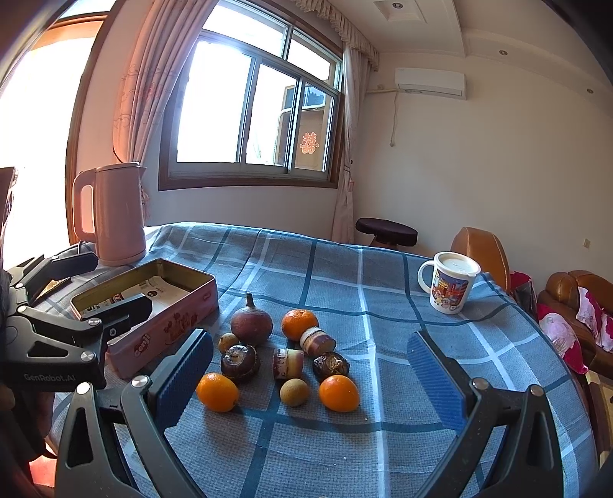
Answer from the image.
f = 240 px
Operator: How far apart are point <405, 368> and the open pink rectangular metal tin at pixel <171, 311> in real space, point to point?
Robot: 29.6 centimeters
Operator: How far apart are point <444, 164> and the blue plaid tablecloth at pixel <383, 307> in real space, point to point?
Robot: 226.5 centimeters
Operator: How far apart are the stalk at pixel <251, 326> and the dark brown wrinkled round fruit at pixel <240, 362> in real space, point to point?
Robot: 5.1 centimeters
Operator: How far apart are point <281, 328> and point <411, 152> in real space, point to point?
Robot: 248.5 centimeters
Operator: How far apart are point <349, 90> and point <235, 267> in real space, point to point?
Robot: 229.2 centimeters
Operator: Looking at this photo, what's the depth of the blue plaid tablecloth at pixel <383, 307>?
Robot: 39.5 centimeters
